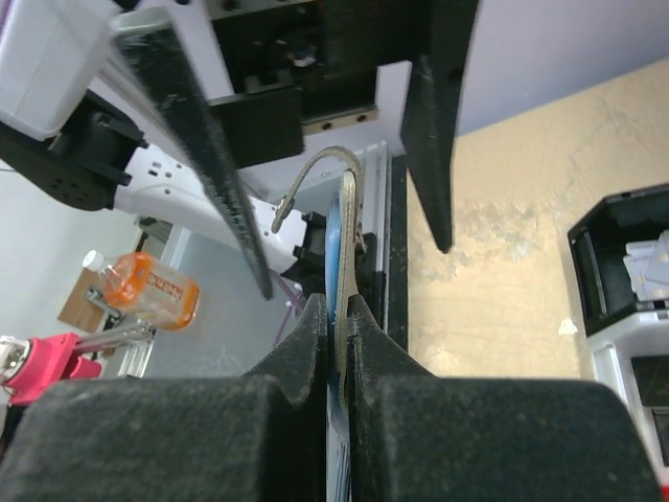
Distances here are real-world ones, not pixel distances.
1. Checking: how far is pixel [137, 237] from pixel [45, 120]?
2.865m.
2. Checking: how far is pixel [138, 274] from pixel [535, 224]?
0.614m.
3. Checking: how far is pixel [396, 225] from pixel [208, 282]?
0.406m.
